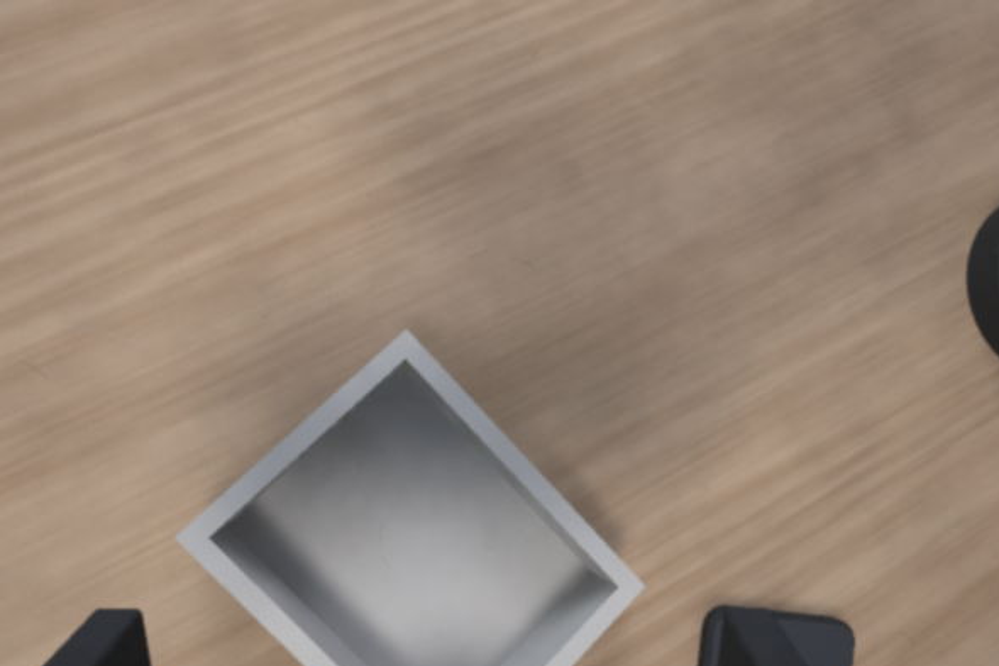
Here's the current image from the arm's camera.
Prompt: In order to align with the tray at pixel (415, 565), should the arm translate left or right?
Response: Left!

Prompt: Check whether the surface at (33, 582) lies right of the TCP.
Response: Nope.

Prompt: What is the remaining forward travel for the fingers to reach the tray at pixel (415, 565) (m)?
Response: Approx. 0.123m.

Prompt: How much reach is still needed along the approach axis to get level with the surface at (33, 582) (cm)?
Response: Still 10.2cm.

